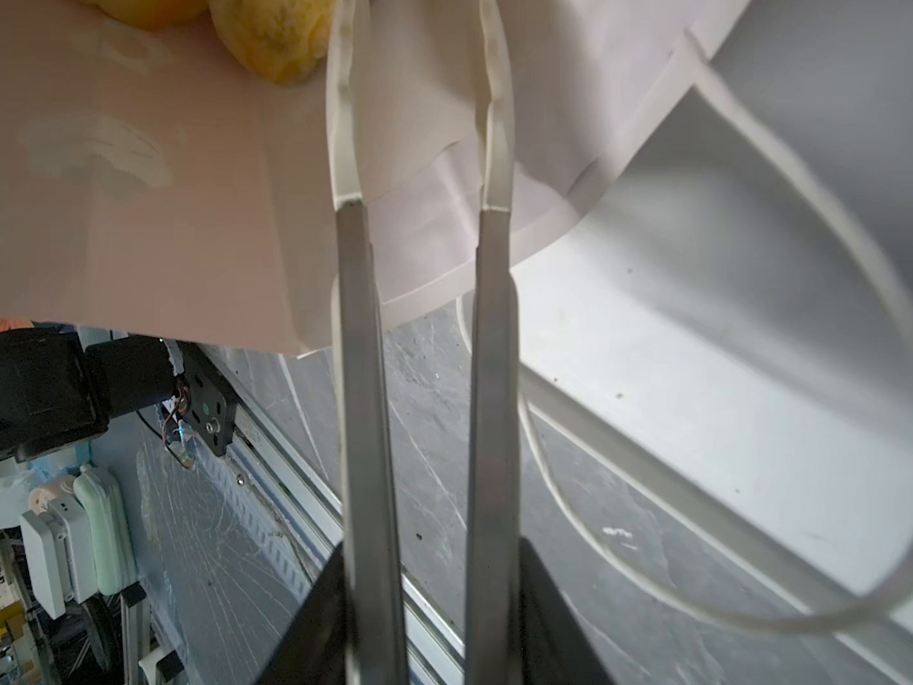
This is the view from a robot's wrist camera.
Question: If you were moving the fake bread near (265, 10) instead, would you move it right or left, as the camera sees it, to put it dead centre?
Answer: Right

Question: If you cut the picture in two and binned the half with the fake bread near (265, 10), which half, left or right, did you bin?
Answer: Left

Question: Does moving the tray near (789, 273) to the image centre require decreasing its x-coordinate?
Answer: Yes

